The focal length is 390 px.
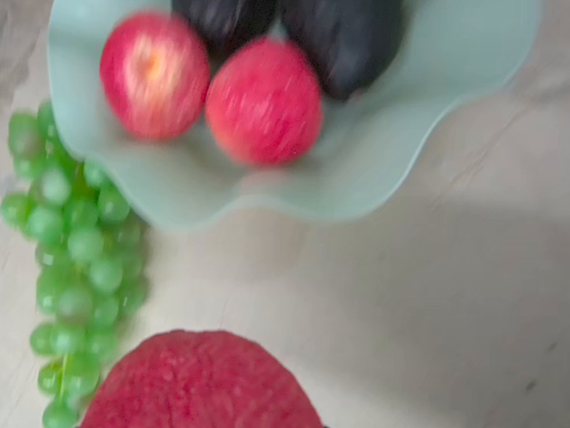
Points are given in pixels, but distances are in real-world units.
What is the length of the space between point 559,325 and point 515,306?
0.017m

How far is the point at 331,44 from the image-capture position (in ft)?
0.626

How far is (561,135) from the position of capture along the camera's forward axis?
21.9 cm

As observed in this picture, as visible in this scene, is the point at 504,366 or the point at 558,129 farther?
the point at 558,129

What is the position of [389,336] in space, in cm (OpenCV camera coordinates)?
(4.8, 5.7, 20.4)

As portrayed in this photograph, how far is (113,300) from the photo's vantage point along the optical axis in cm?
19.9

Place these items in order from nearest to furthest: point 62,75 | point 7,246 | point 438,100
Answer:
point 438,100 → point 62,75 → point 7,246

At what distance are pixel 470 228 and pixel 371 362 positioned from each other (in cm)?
7.7

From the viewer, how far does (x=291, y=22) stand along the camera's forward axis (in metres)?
0.202

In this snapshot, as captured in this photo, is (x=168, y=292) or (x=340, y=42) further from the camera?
(x=168, y=292)

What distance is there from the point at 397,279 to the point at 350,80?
0.305 feet

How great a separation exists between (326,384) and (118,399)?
0.488ft

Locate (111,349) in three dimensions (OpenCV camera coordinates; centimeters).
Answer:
(-9.7, 7.1, 20.0)

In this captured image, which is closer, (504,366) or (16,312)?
(504,366)

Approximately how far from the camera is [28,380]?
0.219 meters

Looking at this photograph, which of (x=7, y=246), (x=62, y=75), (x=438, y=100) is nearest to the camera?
(x=438, y=100)

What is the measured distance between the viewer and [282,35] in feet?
0.750

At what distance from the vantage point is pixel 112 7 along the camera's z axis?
225 mm

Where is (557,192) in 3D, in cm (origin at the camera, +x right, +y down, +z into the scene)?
(12.0, -0.8, 21.2)

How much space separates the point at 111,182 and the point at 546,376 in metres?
0.221

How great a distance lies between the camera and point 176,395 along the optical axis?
0.228ft

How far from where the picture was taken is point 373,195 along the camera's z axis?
16.3 cm

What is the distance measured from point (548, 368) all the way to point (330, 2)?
0.178 m
